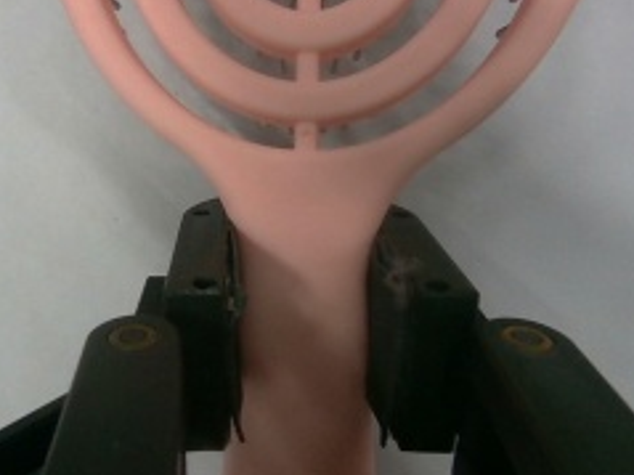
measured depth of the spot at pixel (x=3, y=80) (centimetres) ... 11.0
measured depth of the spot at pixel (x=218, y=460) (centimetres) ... 10.9
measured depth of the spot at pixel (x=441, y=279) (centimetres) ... 6.8
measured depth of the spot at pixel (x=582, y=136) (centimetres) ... 12.6
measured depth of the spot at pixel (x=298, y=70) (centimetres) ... 6.9
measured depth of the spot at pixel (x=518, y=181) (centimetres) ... 12.5
